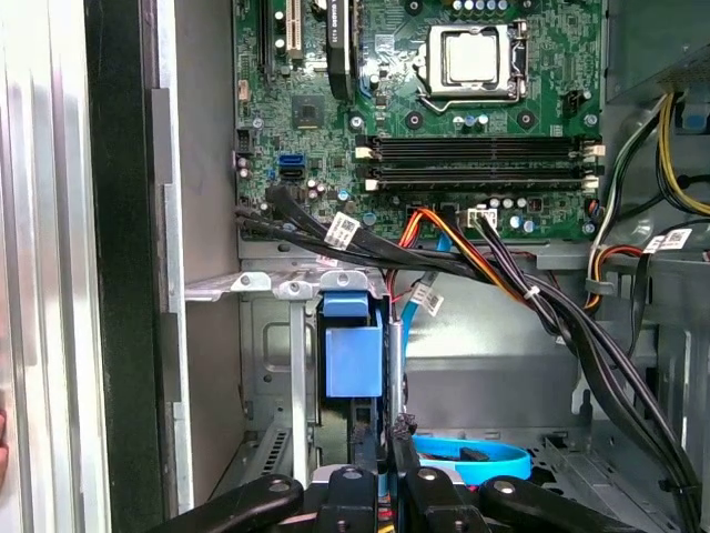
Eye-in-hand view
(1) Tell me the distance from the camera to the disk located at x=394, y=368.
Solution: 176 mm
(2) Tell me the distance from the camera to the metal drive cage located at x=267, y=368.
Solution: 322 mm
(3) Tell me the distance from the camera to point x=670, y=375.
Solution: 296 mm
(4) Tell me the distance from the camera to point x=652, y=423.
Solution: 222 mm
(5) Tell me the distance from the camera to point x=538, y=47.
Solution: 291 mm
